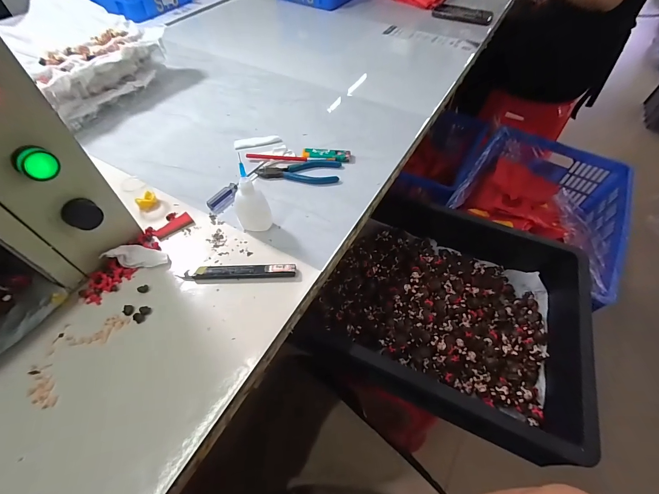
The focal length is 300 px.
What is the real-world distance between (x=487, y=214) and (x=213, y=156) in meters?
0.970

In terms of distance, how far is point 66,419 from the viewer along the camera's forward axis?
0.280 m

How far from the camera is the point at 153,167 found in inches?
19.24

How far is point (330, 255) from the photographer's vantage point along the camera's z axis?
38.6 cm

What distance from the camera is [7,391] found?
278 millimetres

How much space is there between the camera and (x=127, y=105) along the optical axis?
57.1cm

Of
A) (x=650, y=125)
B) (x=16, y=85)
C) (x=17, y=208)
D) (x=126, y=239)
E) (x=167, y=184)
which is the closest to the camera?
(x=16, y=85)

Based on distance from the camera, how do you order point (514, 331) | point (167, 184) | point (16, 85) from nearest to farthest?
1. point (16, 85)
2. point (167, 184)
3. point (514, 331)

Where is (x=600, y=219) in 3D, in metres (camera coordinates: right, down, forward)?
(0.928, -0.093, 1.037)

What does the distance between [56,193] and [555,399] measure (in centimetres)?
74.7

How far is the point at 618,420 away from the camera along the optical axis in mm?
979

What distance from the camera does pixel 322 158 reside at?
48.8 centimetres

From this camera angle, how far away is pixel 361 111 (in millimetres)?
576

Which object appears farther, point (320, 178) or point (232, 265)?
point (320, 178)

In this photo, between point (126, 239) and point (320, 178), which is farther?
point (320, 178)

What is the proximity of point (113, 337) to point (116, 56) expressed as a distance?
1.644ft

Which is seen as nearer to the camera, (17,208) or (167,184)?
(17,208)

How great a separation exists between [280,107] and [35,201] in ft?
1.416

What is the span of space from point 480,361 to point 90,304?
60.8 centimetres

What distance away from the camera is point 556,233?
1007mm

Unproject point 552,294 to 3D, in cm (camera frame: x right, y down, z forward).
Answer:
(47.4, 10.0, 64.1)

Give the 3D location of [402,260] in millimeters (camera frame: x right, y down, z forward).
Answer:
(170, 32, 706)

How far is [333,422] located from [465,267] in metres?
0.426
